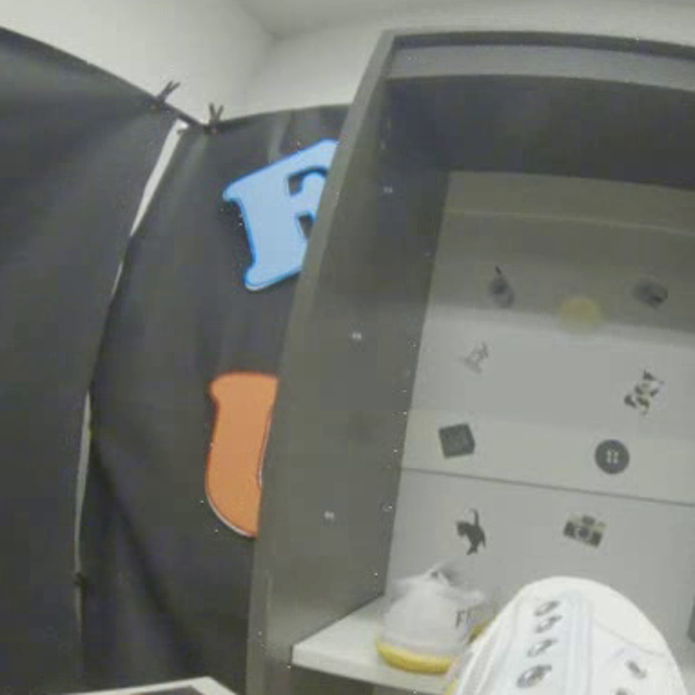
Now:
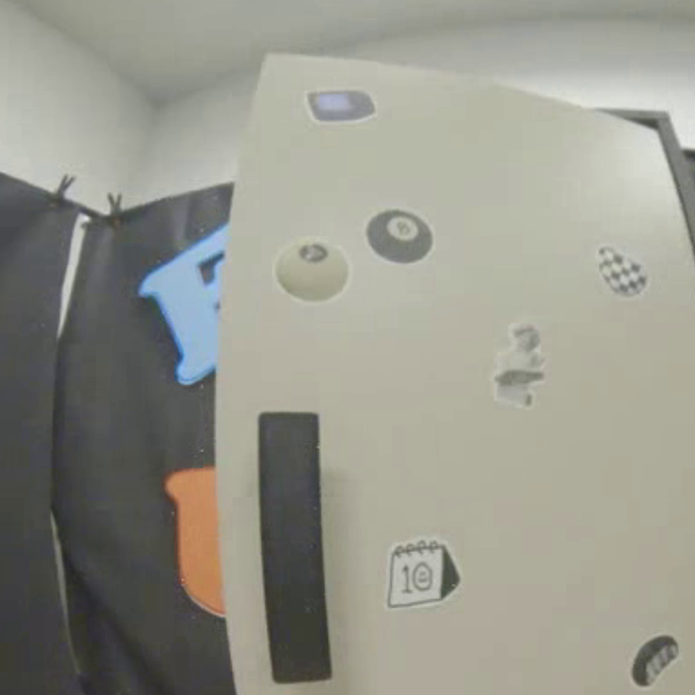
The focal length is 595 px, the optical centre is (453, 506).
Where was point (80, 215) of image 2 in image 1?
[178, 120]
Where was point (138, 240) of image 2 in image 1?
[231, 149]
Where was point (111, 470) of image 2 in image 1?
[157, 365]
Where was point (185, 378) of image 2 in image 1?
[254, 283]
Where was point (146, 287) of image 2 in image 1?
[230, 193]
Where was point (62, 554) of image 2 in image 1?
[90, 445]
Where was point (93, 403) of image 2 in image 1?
[154, 298]
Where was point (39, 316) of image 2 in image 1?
[118, 207]
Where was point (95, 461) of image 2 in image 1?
[143, 355]
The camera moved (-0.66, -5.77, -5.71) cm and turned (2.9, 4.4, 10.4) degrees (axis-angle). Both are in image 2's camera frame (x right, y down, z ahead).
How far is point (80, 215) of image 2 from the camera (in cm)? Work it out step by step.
In image 1: (178, 120)
Lens distortion: too large to triangulate
Depth ≈ 100.4 cm
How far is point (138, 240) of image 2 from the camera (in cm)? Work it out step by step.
In image 1: (231, 149)
Lens distortion: too large to triangulate
Depth ≈ 101.2 cm
